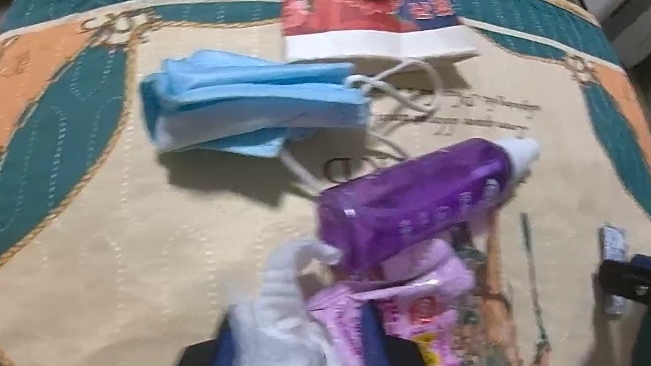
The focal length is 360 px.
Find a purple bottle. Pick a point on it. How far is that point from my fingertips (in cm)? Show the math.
Where the fingertips would meet: pixel (303, 319), depth ~ 13.1 cm
Purple bottle: pixel (394, 207), depth ~ 12.2 cm
Ahead = object depth - fingertip depth = 12.2 - 13.1 = -0.9 cm
Right of the fingertips ~ 3.2 cm
Down from the fingertips ~ -4.1 cm
Total distance = sqrt(ahead**2 + right**2 + down**2) = sqrt((-0.9)**2 + 3.2**2 + (-4.1)**2) = 5.3 cm
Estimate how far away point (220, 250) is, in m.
0.136
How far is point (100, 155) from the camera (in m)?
0.138
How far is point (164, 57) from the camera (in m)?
0.153
